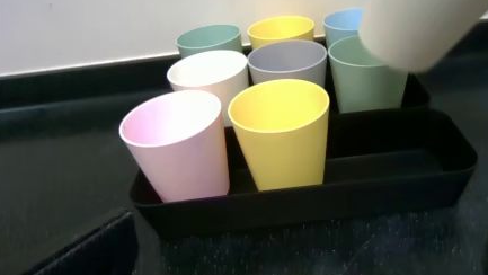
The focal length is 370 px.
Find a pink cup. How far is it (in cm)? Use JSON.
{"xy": [174, 142], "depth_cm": 24.5}
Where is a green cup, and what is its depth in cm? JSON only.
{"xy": [366, 74], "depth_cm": 32.0}
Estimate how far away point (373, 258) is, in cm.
25.6
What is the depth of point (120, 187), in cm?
34.8
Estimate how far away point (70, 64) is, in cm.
49.4
